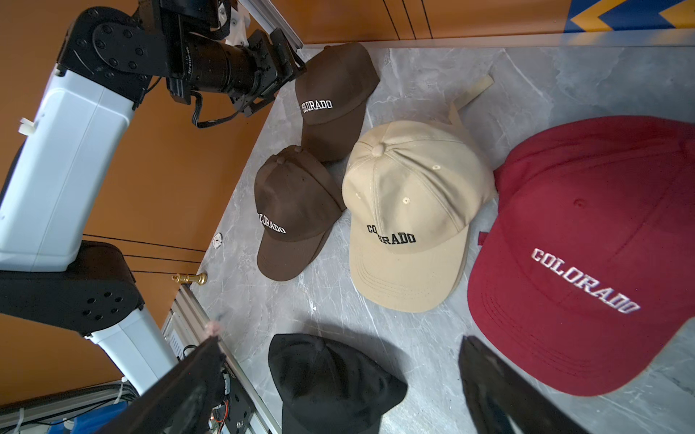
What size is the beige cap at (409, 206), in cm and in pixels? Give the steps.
Actual size ≈ 24.9 cm
Edge pixels: (370, 299), (444, 125)
Apparent size = √((444 - 370)² + (299 - 125)²) = 189 px
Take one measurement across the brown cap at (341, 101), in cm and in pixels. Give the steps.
Actual size ≈ 13.8 cm
Edge pixels: (299, 106), (366, 99)
Apparent size = √((366 - 299)² + (106 - 99)²) = 67 px
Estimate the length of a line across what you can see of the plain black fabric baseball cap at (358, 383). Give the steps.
Actual size ≈ 18.6 cm
Edge pixels: (275, 383), (405, 383)
Apparent size = 405 - 275 = 130 px
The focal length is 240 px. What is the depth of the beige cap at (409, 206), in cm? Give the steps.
Distance = focal length × actual size / apparent size = 240 × 24.9 / 189 = 31.6 cm
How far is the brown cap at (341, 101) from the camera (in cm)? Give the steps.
Distance = focal length × actual size / apparent size = 240 × 13.8 / 67 = 49.4 cm
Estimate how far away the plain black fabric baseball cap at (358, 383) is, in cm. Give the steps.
Distance = focal length × actual size / apparent size = 240 × 18.6 / 130 = 34.3 cm
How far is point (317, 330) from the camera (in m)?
0.44
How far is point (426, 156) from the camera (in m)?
0.28
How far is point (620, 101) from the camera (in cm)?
29.6
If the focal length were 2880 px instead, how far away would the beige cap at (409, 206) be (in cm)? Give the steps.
Distance = focal length × actual size / apparent size = 2880 × 24.9 / 189 = 379.4 cm
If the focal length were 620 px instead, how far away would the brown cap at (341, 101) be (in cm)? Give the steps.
Distance = focal length × actual size / apparent size = 620 × 13.8 / 67 = 127.7 cm
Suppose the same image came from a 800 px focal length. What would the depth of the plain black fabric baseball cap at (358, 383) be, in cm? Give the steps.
Distance = focal length × actual size / apparent size = 800 × 18.6 / 130 = 114.5 cm
